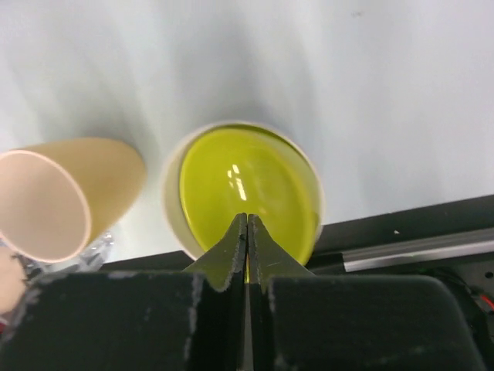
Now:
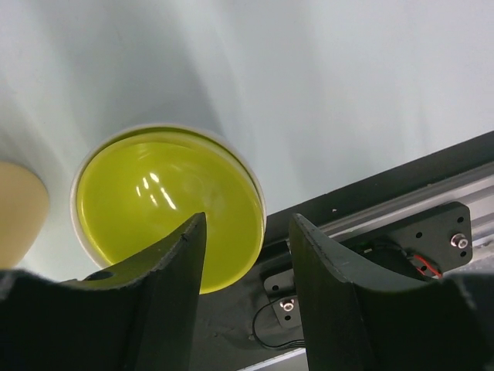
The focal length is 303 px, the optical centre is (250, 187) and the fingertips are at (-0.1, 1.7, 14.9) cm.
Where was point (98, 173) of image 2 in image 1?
[195, 159]
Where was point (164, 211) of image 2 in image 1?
[236, 197]
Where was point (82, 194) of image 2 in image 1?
[183, 175]
